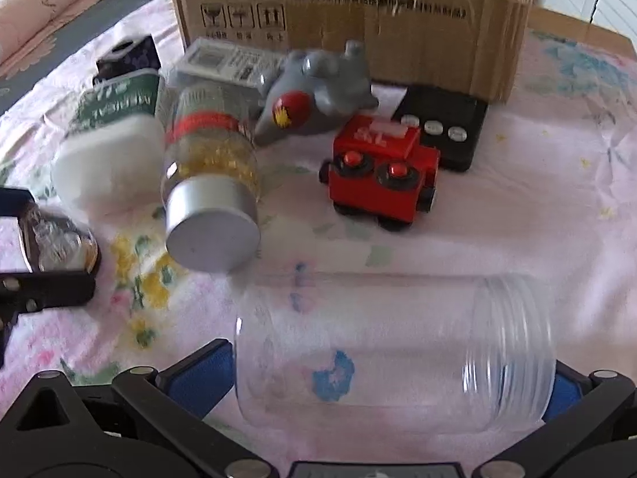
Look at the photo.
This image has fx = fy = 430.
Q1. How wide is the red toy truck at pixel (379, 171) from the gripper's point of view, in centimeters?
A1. 4.8

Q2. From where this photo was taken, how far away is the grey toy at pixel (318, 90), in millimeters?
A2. 186

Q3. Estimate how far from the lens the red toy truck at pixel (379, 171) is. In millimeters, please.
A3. 186

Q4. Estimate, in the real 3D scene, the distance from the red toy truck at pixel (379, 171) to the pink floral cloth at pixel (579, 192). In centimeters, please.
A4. 11.8

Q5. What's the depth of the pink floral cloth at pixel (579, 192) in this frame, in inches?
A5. 8.7

